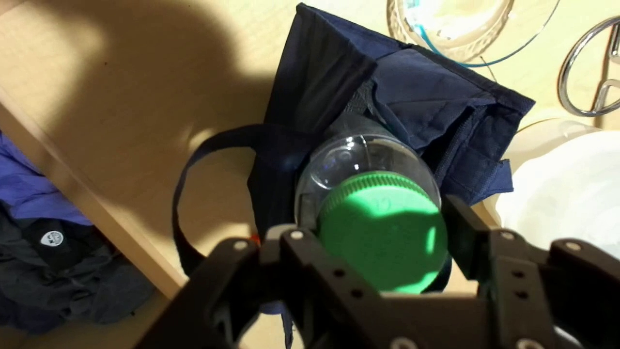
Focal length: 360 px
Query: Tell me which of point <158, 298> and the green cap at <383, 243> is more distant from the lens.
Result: point <158, 298>
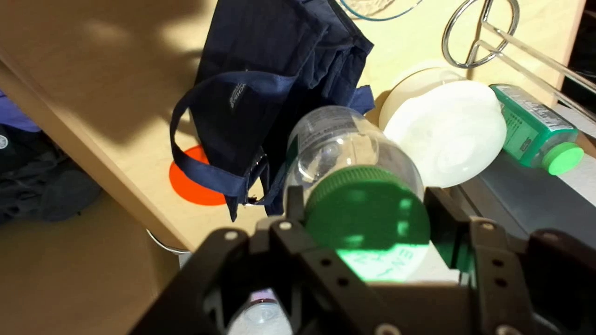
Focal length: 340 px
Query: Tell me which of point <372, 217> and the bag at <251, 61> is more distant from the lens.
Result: bag at <251, 61>
